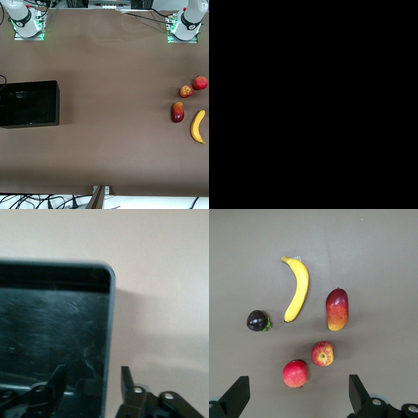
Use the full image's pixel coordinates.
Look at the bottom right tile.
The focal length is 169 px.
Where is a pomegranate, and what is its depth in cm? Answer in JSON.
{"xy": [295, 374], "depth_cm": 49.0}
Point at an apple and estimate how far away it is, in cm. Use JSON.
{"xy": [322, 353], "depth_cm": 47.4}
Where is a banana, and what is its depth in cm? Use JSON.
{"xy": [298, 290], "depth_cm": 47.5}
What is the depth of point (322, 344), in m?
0.49
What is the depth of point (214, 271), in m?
0.51
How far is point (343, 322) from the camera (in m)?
0.47
